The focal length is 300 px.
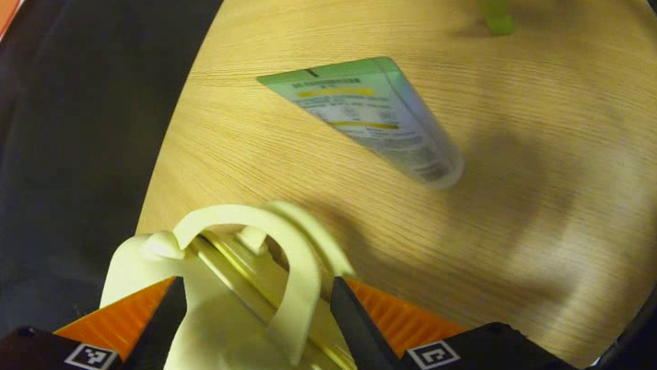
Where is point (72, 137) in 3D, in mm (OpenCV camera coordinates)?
(-464, -90, 384)

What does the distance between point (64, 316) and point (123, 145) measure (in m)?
0.552

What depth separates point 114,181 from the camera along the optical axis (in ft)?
1.587

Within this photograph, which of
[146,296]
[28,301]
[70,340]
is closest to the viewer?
[70,340]

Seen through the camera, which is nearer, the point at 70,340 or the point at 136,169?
the point at 70,340

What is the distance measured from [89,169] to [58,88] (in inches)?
7.73

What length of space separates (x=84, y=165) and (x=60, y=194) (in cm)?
8.9

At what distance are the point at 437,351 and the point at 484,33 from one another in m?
0.270

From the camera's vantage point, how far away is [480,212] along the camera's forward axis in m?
0.203

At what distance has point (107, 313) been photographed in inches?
3.44

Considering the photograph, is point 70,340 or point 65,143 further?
point 65,143

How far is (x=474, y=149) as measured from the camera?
21.4 centimetres

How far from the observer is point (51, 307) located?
0.423 metres

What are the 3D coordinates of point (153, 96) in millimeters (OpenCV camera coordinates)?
(-346, -202, 490)

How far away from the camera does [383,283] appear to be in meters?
0.236

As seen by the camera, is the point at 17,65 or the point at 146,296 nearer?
the point at 146,296

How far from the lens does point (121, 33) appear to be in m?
0.386

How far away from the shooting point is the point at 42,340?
5.0 cm

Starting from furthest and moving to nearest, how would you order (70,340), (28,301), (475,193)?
(28,301)
(475,193)
(70,340)

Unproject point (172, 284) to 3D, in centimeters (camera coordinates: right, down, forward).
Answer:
(-7.4, 6.0, 12.6)

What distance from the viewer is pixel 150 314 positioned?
0.096 meters

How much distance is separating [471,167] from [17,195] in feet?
2.291

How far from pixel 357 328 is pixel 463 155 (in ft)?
0.542
